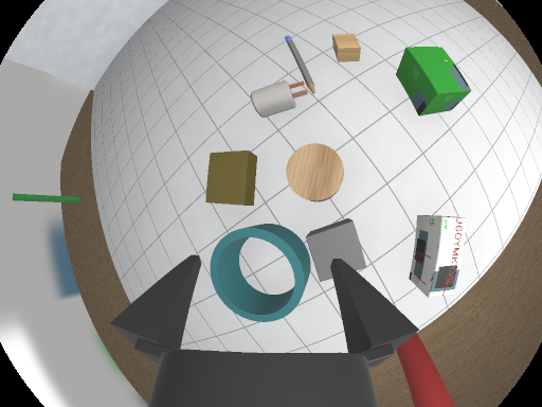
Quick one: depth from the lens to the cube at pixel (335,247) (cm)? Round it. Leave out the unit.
15
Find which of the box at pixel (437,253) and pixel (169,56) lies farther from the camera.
pixel (169,56)
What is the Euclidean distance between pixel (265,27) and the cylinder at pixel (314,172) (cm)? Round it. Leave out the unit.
27
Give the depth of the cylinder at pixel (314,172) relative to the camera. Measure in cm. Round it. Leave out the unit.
16
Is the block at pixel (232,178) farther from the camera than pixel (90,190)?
nope
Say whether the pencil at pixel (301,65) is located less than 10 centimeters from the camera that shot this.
nope
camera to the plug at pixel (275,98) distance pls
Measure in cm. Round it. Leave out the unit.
17
